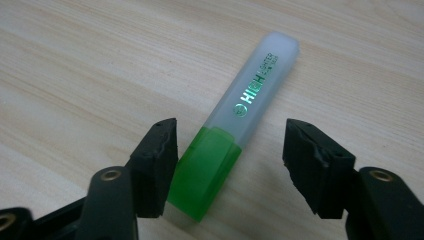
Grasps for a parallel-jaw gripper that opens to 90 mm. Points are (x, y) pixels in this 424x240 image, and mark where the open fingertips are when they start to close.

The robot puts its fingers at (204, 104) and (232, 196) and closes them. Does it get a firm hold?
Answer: No

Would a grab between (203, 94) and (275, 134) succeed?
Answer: Yes

